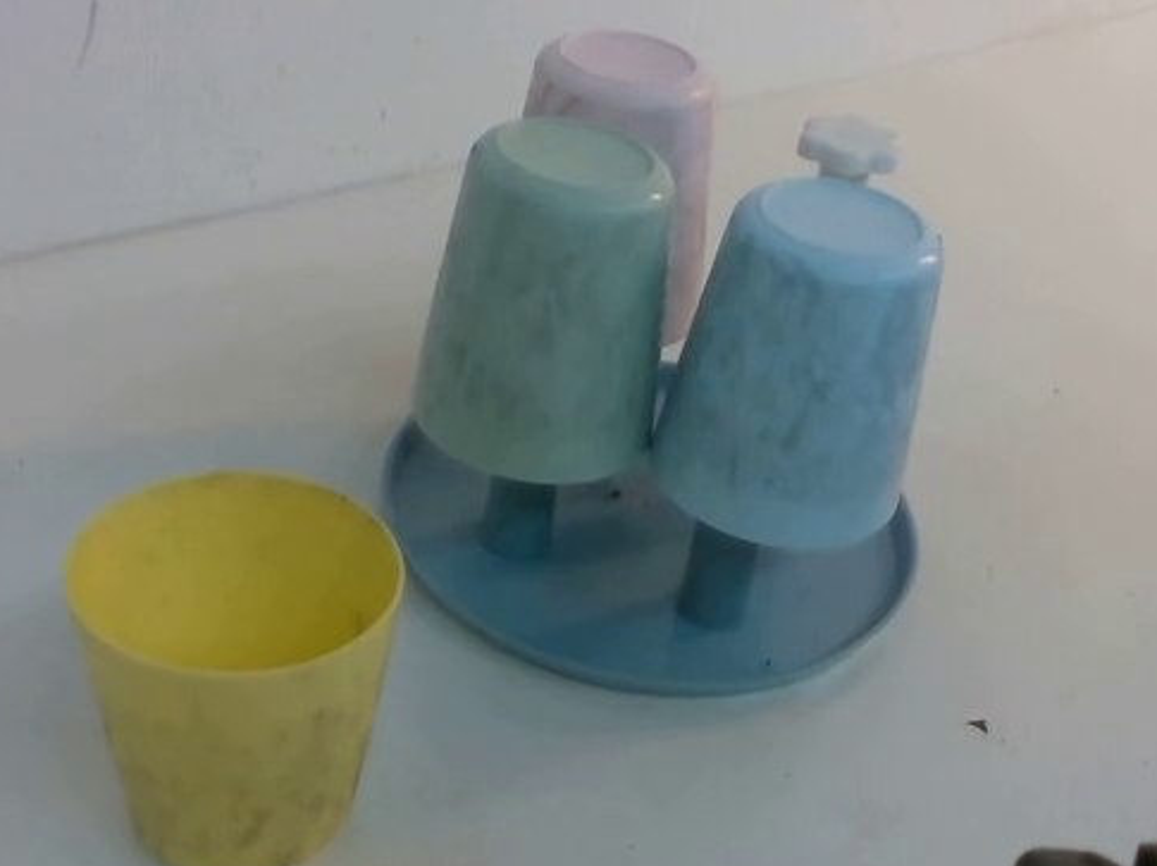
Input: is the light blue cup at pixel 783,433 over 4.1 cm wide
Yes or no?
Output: yes
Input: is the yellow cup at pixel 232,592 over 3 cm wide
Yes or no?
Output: yes
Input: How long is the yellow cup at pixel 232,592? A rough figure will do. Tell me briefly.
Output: 10 cm, roughly.
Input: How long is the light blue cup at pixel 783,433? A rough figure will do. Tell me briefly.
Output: Looks like 10 cm.
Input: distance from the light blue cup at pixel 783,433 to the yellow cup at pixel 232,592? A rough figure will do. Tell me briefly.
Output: Roughly 16 cm.
